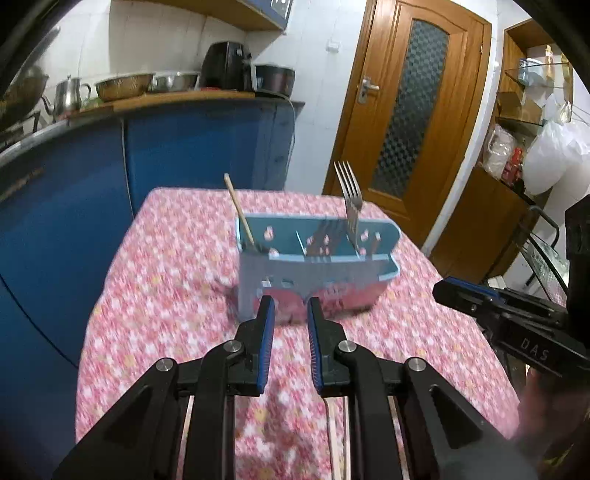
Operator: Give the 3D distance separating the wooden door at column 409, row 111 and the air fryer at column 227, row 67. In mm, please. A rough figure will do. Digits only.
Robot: 1074
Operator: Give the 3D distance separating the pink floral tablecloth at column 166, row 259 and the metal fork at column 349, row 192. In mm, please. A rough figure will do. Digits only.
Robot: 258
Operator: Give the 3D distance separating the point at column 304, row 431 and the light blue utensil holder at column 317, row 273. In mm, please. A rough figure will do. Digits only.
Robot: 151
